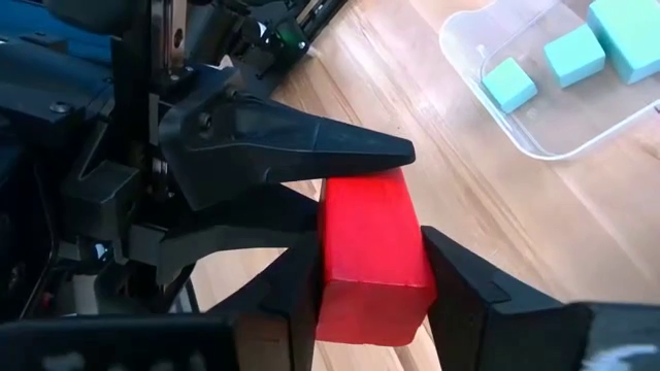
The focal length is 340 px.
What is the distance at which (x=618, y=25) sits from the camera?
0.733 ft

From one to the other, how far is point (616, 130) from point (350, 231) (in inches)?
10.51

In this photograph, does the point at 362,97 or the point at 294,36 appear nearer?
the point at 362,97

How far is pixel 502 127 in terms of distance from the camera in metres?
0.296

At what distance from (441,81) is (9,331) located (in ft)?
1.152

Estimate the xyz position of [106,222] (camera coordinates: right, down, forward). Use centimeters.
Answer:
(-7.0, 1.1, 10.1)

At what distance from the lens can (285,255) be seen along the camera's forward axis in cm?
8.6

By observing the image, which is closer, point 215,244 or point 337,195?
point 337,195

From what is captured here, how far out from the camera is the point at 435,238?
94mm

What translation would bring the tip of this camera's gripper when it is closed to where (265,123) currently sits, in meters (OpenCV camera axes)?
(-0.035, -0.040, 0.006)

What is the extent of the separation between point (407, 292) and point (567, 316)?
44 millimetres

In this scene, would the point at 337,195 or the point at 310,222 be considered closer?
the point at 337,195

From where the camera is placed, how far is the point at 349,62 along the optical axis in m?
0.404

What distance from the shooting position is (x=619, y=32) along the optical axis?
0.223 meters

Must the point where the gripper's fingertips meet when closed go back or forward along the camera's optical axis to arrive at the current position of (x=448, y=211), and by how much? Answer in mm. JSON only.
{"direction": "forward", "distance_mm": 212}

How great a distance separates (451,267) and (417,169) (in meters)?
0.274

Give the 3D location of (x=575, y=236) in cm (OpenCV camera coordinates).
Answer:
(18.9, 4.0, 26.0)

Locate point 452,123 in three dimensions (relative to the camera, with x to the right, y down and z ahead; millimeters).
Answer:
(113, -62, 324)

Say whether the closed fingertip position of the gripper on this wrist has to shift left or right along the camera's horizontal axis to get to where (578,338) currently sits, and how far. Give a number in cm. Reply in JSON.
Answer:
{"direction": "right", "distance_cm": 1.8}

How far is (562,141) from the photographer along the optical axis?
0.886 ft

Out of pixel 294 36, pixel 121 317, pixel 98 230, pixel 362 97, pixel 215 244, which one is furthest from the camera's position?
pixel 294 36

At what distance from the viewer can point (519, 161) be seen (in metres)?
0.288

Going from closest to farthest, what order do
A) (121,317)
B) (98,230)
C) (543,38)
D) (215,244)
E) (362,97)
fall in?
(121,317)
(98,230)
(215,244)
(543,38)
(362,97)

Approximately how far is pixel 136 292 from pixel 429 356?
277mm

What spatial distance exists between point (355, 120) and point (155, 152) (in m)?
0.299

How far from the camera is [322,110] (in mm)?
423

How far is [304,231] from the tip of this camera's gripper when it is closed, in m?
0.033
